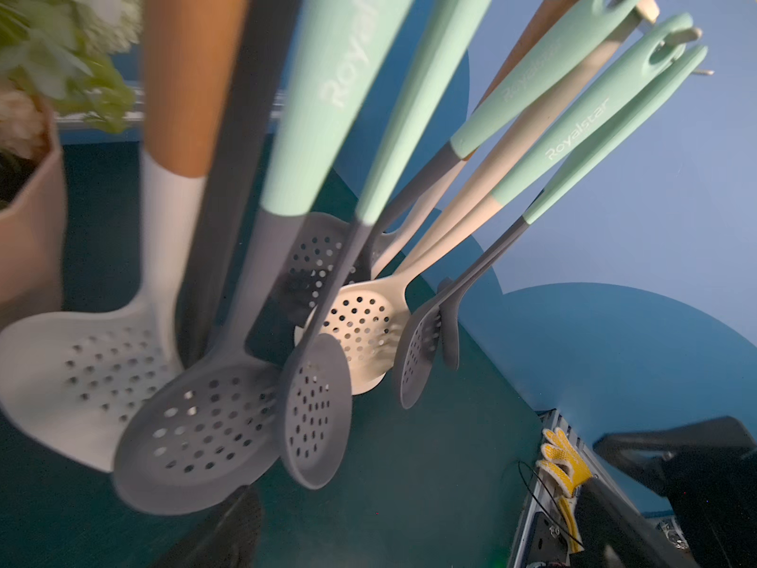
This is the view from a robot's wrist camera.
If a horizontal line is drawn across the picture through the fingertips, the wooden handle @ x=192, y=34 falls above it.
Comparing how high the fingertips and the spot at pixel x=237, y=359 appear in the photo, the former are lower.
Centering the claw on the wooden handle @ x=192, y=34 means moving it 4.9cm left and 10.7cm up.
